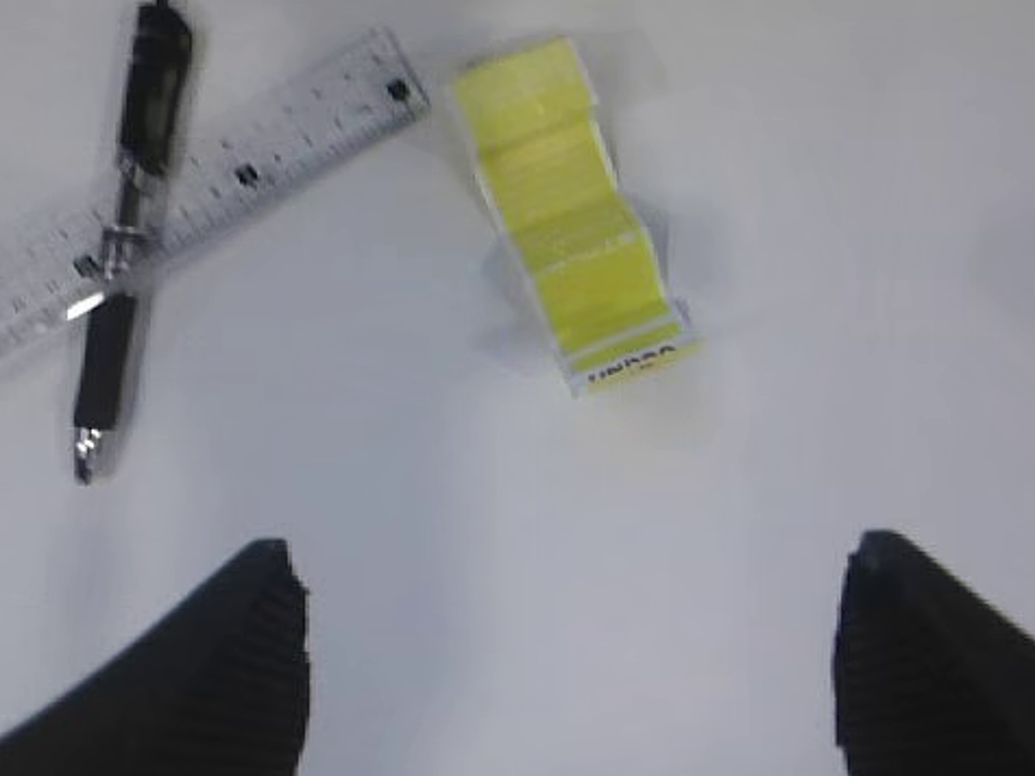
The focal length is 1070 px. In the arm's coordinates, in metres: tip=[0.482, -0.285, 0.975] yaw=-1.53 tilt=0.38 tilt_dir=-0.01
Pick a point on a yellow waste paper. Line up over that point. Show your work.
Yellow waste paper: pixel (567, 247)
Where the gripper would land: (541, 403)
Error right in the image ≈ 0.008 m
Error up in the image ≈ 0.045 m
Image right, in the arm's axes = (cos(yaw), sin(yaw)) = (cos(-1.53), sin(-1.53)) = (0.041, -0.999)
Image up, in the arm's axes = (-sin(yaw), cos(yaw)) = (0.999, 0.041)
Move = error right × image right + error up × image up = 0.008 × (0.041, -0.999) + 0.045 × (0.999, 0.041) = (0.045, -0.006) m
Target = tip + move = (0.482, -0.285) + (0.045, -0.006) = (0.527, -0.291) m
Distance to move = √(0.045² + (-0.006)²) = 0.045 m
Lined up to begin with (within 0.02 m)? 0.045 ≥ 0.02, so no
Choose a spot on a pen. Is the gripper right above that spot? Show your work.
Pen: pixel (123, 221)
Where the gripper would land: (541, 403)
Error right in the image ≈ -0.117 m
Error up in the image ≈ 0.053 m
Image right, in the arm's axes = (cos(yaw), sin(yaw)) = (cos(-1.53), sin(-1.53)) = (0.041, -0.999)
Image up, in the arm's axes = (-sin(yaw), cos(yaw)) = (0.999, 0.041)
Move = error right × image right + error up × image up = -0.117 × (0.041, -0.999) + 0.053 × (0.999, 0.041) = (0.048, 0.119) m
Target = tip + move = (0.482, -0.285) + (0.048, 0.119) = (0.530, -0.166) m
Distance to move = √(0.048² + 0.119²) = 0.128 m
Lined up (within 0.02 m)? 0.128 ≥ 0.02, so no
